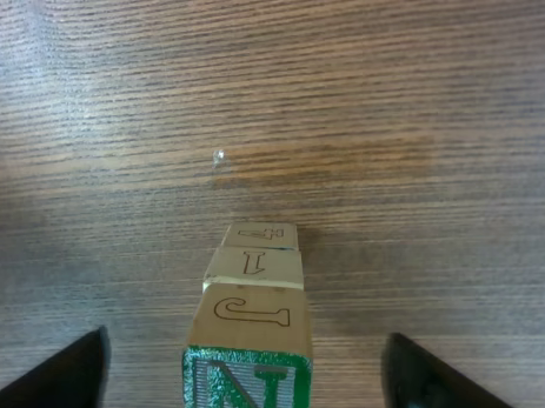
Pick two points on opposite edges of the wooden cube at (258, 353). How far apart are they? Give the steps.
True size ≈ 2.9 cm
Edge pixels: (184, 353), (311, 353)
Size in the image = 311 - 184 = 127 px
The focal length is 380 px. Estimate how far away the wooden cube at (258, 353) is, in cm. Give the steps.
Distance = focal length × true size / size in the image = 380 × 2.9 / 127 = 8.7 cm
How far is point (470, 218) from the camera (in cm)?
16.1
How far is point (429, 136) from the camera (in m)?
0.154
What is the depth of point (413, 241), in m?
0.167
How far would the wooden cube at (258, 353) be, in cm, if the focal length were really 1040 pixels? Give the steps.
Distance = focal length × true size / size in the image = 1040 × 2.9 / 127 = 23.7 cm
